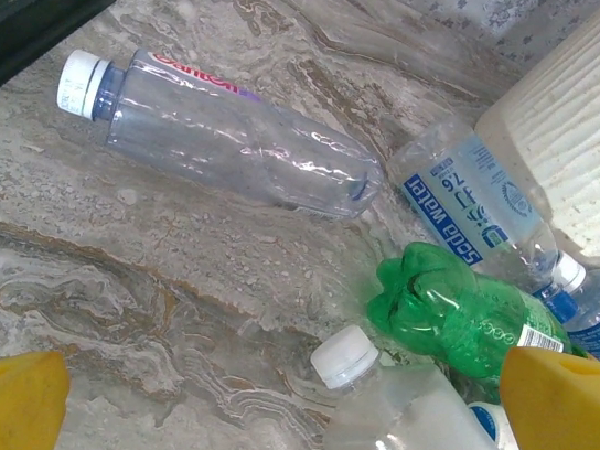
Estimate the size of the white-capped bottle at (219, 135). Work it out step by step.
Physical size ≈ 18.2 cm
Edges: (62, 73), (373, 196)
Size in the image = √((373 - 62)² + (196 - 73)²) = 334 px
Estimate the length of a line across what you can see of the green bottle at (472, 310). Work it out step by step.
Physical size ≈ 5.5 cm
Edges: (444, 361), (492, 278)
Size in the image = √((492 - 444)² + (361 - 278)²) = 96 px
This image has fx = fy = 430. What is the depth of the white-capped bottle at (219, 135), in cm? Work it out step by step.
Distance from the camera = focal length · physical size / size in the image = 430 · 18.2 / 334 = 23.4 cm
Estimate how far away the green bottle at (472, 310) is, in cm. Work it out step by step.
Distance from the camera = focal length · physical size / size in the image = 430 · 5.5 / 96 = 24.6 cm
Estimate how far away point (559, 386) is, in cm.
7.3
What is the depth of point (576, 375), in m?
0.074
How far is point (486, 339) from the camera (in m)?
0.234
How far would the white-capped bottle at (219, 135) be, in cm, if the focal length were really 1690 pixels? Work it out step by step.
Distance from the camera = focal length · physical size / size in the image = 1690 · 18.2 / 334 = 92.1 cm
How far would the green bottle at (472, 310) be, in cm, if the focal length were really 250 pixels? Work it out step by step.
Distance from the camera = focal length · physical size / size in the image = 250 · 5.5 / 96 = 14.3 cm
